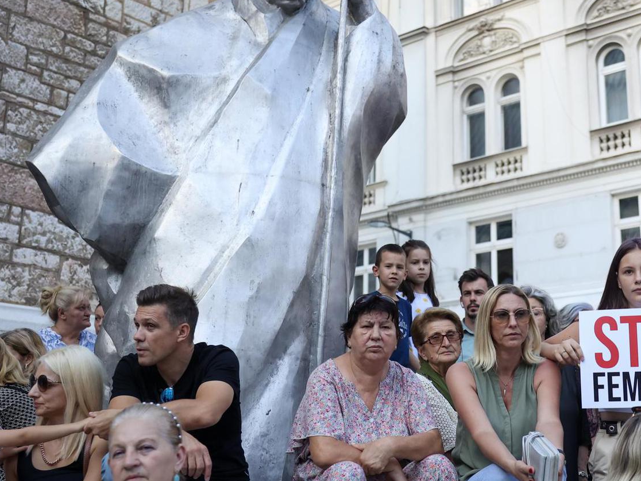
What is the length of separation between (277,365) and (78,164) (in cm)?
114

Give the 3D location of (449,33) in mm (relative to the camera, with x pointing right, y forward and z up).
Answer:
(3060, 20406, 4925)

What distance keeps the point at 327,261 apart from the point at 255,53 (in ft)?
3.45

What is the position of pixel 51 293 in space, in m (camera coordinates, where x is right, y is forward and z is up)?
(-1.57, 5.21, -0.31)

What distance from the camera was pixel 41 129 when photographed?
801 centimetres

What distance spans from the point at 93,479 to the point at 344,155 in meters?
1.66

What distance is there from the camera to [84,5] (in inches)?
331

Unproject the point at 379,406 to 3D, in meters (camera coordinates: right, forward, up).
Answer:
(0.23, 3.30, -0.63)

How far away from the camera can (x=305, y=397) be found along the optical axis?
3217mm

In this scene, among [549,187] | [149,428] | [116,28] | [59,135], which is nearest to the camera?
[149,428]

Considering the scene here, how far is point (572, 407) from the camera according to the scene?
3.75 m

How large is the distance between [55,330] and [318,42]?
234 cm

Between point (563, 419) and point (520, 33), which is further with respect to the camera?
point (520, 33)

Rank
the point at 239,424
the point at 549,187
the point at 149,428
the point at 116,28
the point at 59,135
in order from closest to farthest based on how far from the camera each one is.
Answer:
the point at 149,428
the point at 239,424
the point at 59,135
the point at 116,28
the point at 549,187

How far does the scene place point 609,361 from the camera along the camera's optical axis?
3.12m

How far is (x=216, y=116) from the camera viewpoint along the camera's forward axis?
373 cm

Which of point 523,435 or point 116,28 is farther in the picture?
point 116,28

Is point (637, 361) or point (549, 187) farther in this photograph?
point (549, 187)

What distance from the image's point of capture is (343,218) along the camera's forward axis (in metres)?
3.75

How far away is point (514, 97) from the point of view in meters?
18.9

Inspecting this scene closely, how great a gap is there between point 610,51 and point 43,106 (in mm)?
13097

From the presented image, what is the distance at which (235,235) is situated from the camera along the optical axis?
11.5 ft

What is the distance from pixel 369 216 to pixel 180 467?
1858cm
